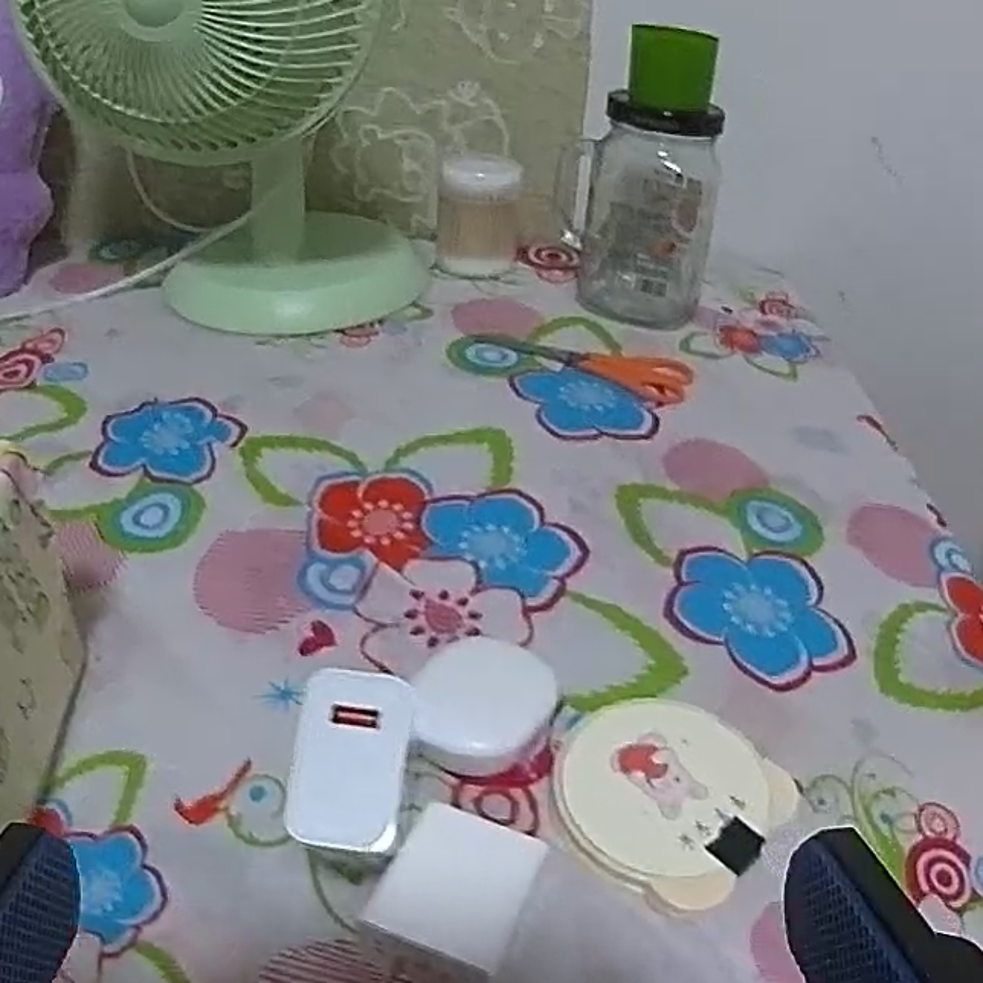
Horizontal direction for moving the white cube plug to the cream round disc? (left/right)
Right.
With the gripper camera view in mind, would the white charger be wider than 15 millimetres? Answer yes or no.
Yes.
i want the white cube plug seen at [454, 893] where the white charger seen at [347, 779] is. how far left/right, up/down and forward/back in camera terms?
27 millimetres left, 34 millimetres up and 10 millimetres back.
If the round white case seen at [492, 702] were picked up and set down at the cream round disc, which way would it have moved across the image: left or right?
Right.
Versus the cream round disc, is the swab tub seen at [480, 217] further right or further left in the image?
Left.
